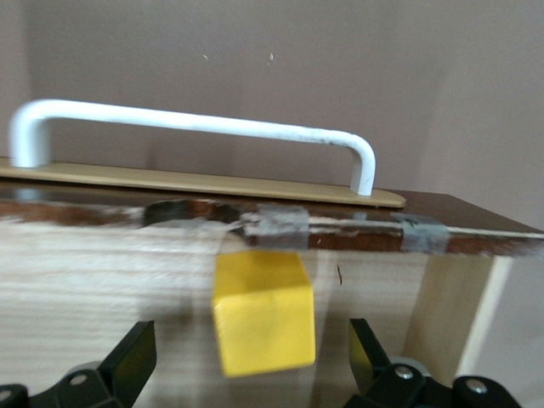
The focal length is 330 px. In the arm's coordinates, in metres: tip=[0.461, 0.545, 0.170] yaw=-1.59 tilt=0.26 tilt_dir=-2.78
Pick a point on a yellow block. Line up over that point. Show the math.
Yellow block: at (263, 312)
Going straight down, the gripper lands at: (252, 325)
Error right in the picture ≈ 0.005 m
Error up in the picture ≈ 0.011 m
Picture right, in the arm's axes = (cos(yaw), sin(yaw)) = (cos(-1.59), sin(-1.59)) = (-0.019, -1.000)
Picture up, in the arm's axes = (-sin(yaw), cos(yaw)) = (1.000, -0.019)
Move = error right · picture right + error up · picture up = 0.005 · (-0.019, -1.000) + 0.011 · (1.000, -0.019) = (0.011, -0.005) m
New position = tip + move = (0.461, 0.545) + (0.011, -0.005) = (0.472, 0.540) m
Length of the move = √(0.011² + (-0.005)²) = 0.012 m
Lined up already (within 0.02 m)? 0.012 < 0.02, so yes
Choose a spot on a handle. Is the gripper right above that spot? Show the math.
Handle: at (196, 127)
Going straight down, the gripper lands at: (252, 325)
Error right in the picture ≈ -0.022 m
Error up in the picture ≈ 0.094 m
Picture right, in the arm's axes = (cos(yaw), sin(yaw)) = (cos(-1.59), sin(-1.59)) = (-0.019, -1.000)
Picture up, in the arm's axes = (-sin(yaw), cos(yaw)) = (1.000, -0.019)
Move = error right · picture right + error up · picture up = -0.022 · (-0.019, -1.000) + 0.094 · (1.000, -0.019) = (0.094, 0.020) m
New position = tip + move = (0.461, 0.545) + (0.094, 0.020) = (0.555, 0.565) m
Length of the move = √(0.094² + 0.020²) = 0.096 m
Lined up (within 0.02 m)? 0.096 ≥ 0.02, so no
